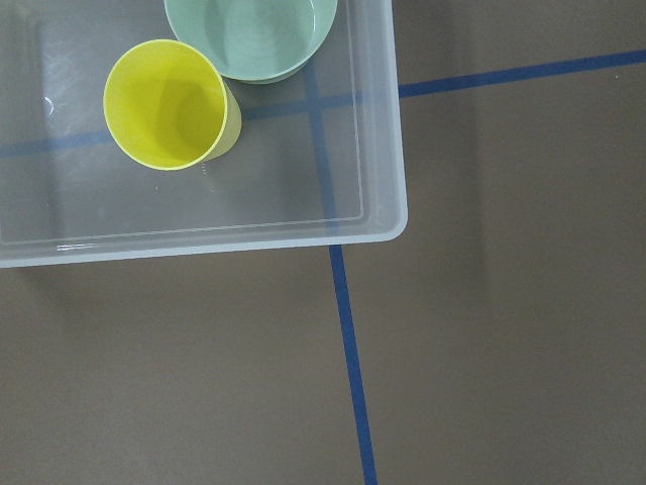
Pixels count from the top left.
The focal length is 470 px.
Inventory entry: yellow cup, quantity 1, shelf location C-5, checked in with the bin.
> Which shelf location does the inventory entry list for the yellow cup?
The yellow cup is listed at shelf location C-5.
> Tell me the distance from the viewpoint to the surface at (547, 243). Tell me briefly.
Close to 376 mm.
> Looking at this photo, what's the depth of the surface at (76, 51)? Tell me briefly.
Depth: 365 mm.
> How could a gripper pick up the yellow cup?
Pinch its rim gently from above
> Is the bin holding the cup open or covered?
Open at the top
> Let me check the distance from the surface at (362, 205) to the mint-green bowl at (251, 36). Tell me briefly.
Approximately 157 mm.
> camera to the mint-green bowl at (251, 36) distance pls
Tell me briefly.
Estimated at 365 mm.
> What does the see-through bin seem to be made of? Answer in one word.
Plastic
